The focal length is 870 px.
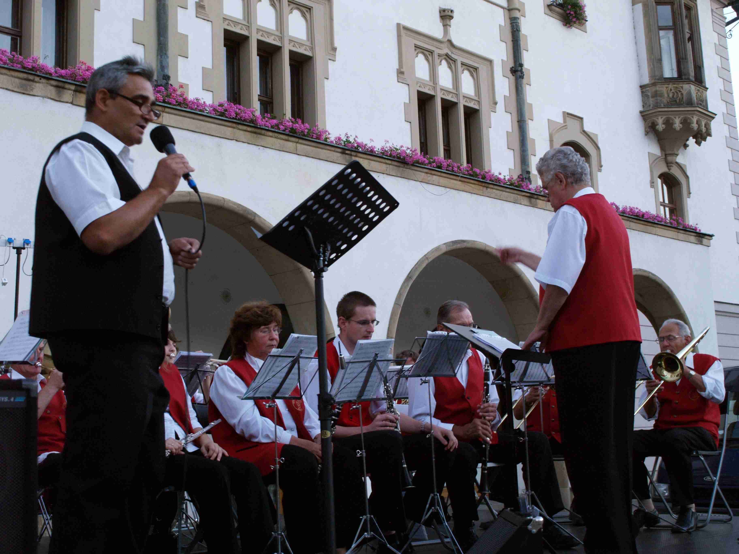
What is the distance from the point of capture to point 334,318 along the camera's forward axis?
10.4 metres

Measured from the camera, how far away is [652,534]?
6.17 meters

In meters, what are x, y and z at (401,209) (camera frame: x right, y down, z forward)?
(0.43, -0.91, 11.64)

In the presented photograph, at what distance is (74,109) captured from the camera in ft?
28.4

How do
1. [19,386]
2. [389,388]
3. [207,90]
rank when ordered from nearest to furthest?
[19,386] < [389,388] < [207,90]

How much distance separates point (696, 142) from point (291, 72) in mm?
9359

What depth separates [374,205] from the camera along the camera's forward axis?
406cm

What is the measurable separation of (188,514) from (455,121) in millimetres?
7537

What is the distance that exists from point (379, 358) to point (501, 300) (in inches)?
361

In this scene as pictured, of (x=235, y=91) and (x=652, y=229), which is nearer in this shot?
(x=235, y=91)

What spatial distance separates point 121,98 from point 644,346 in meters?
14.9

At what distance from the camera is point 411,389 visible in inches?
238

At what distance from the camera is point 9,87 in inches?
324

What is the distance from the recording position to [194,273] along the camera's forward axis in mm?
11852

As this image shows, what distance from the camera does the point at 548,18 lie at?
15.3 meters

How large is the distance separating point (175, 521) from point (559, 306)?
350 cm

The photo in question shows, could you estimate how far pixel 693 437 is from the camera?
6707 mm

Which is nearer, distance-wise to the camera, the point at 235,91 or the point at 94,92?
the point at 94,92

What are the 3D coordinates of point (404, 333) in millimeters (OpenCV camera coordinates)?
(571, 925, 14234)

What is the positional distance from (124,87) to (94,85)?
11 centimetres

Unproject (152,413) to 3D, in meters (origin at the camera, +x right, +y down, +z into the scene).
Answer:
(-0.66, 0.42, 2.65)

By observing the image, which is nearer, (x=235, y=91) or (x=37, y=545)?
(x=37, y=545)

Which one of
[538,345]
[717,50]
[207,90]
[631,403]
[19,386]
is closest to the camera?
[19,386]
